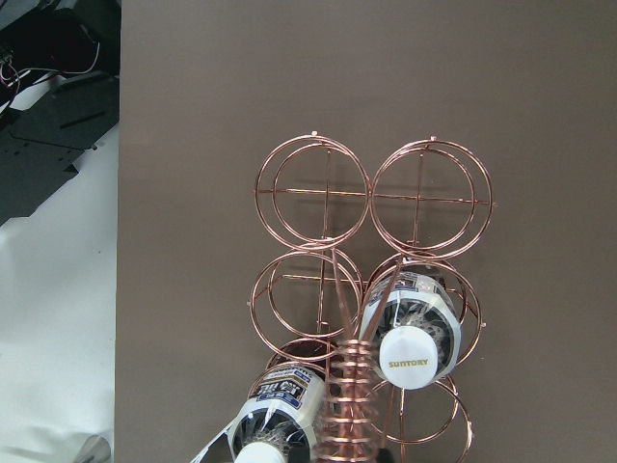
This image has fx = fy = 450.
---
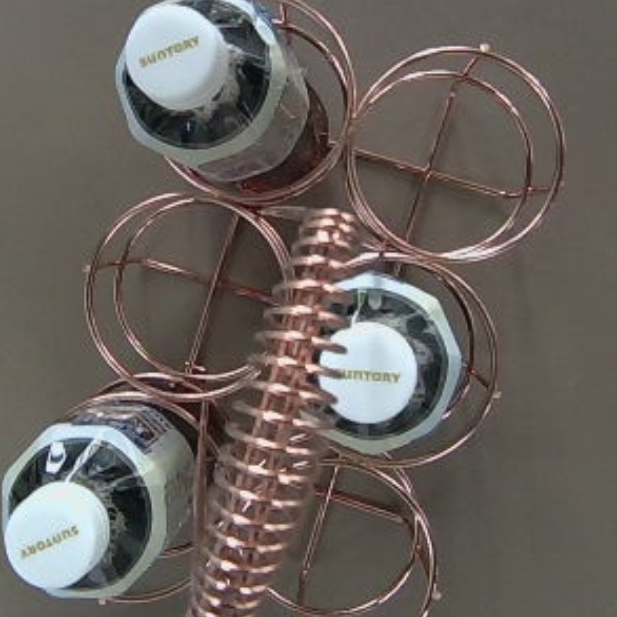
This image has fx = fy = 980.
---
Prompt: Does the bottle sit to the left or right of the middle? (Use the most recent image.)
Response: left

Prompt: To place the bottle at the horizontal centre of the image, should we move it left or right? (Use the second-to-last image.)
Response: left

